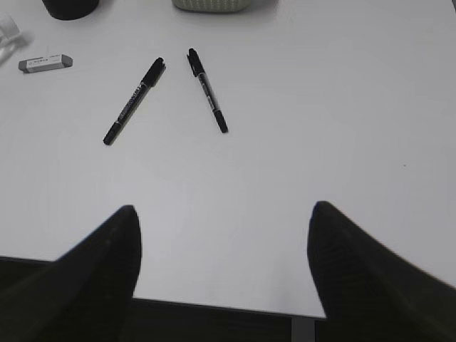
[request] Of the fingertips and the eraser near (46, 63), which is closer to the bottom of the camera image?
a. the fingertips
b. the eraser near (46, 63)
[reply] a.
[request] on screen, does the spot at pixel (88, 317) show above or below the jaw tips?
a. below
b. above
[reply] a.
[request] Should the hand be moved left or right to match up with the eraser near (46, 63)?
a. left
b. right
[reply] a.
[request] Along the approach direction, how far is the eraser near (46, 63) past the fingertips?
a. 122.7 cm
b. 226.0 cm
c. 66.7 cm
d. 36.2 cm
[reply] d.
